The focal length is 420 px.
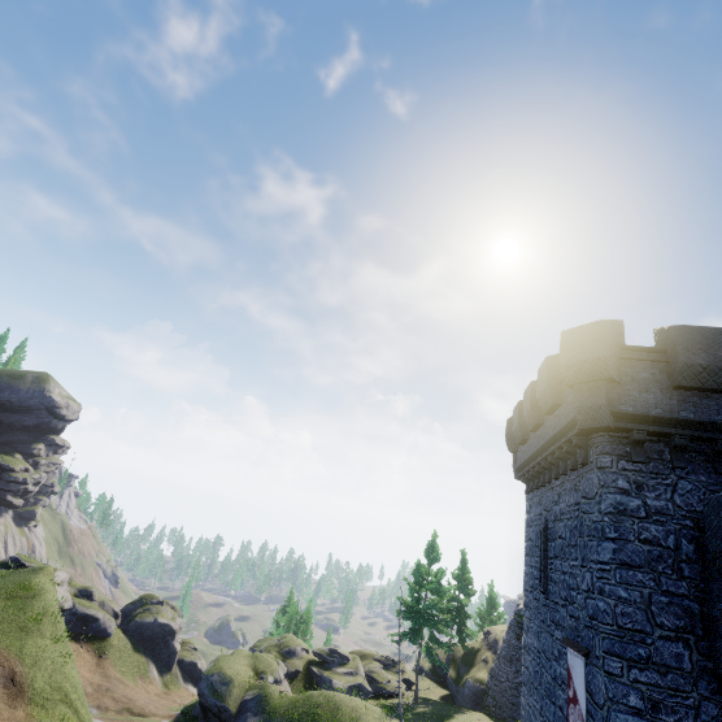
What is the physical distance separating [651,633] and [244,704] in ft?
78.1

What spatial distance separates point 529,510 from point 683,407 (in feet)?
32.3

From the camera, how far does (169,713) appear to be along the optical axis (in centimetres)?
2707

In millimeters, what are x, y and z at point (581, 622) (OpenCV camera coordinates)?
(6261, 7497, 11903)

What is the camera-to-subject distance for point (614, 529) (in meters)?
11.2

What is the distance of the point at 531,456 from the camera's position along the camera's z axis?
18117 mm

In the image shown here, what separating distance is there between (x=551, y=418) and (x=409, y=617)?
25695 millimetres

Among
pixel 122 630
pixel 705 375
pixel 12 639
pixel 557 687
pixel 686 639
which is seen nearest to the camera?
pixel 686 639

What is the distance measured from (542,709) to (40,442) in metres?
86.2

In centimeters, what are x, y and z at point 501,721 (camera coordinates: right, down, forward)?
(1028, 2648, 3023)

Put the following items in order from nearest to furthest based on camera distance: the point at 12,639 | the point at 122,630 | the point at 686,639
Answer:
the point at 686,639
the point at 12,639
the point at 122,630

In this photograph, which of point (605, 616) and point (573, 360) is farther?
point (573, 360)

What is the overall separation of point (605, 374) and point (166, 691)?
44.9m

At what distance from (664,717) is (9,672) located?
2155 centimetres

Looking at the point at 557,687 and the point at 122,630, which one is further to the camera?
the point at 122,630

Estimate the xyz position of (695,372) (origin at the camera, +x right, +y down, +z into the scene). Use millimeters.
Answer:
(9127, 337, 11666)

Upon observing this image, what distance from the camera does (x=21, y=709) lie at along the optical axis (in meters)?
14.6

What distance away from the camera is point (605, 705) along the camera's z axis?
9934 millimetres

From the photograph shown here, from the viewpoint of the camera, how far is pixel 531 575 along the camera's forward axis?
58.6 ft

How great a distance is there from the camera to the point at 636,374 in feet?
40.3

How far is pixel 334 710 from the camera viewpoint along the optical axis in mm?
21508

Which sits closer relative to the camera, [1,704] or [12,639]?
[1,704]

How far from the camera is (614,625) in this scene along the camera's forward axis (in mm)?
10368
